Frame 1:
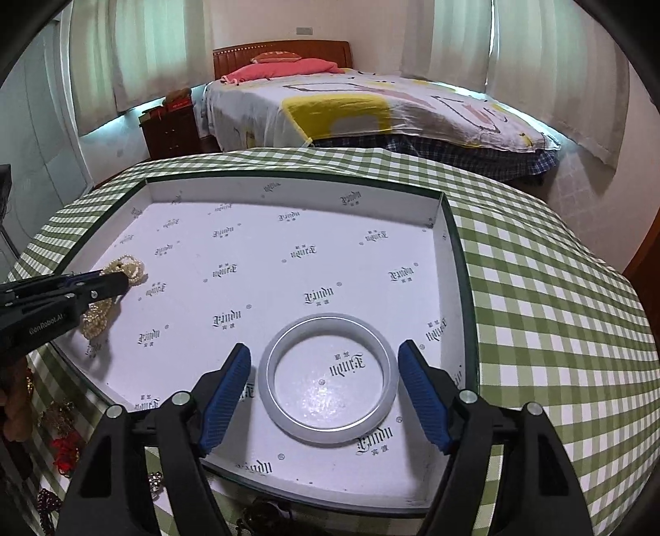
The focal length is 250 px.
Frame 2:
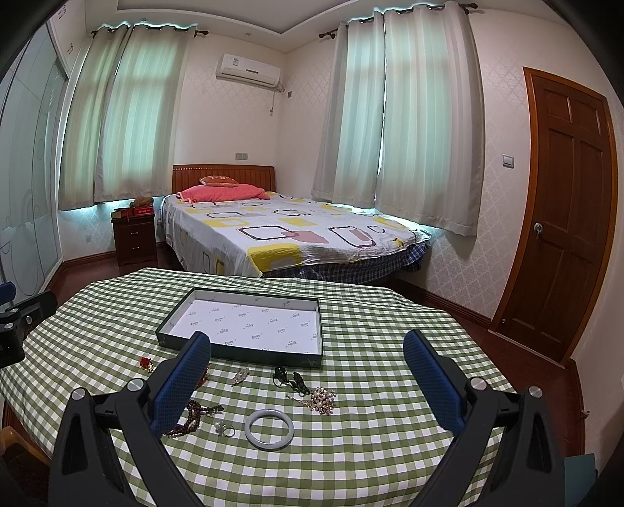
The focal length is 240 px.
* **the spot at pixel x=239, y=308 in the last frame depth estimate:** 23 inches
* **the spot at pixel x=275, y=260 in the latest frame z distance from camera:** 34 inches
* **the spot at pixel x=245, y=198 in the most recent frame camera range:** 93 inches
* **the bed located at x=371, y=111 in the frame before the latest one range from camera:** 16 inches
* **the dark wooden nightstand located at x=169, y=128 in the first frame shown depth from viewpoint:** 56 inches
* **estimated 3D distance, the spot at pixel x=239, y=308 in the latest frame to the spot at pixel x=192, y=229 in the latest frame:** 36 inches
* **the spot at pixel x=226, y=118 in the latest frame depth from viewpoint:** 95 inches
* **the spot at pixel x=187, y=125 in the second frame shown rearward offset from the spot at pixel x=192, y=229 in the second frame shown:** 34 inches
